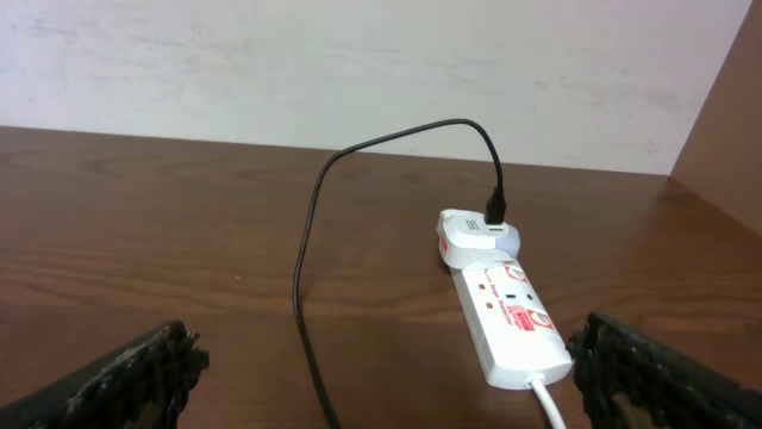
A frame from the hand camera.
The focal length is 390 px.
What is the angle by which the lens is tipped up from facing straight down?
58°
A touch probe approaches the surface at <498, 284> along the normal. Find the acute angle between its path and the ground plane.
85°
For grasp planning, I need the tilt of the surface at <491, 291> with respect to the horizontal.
7°
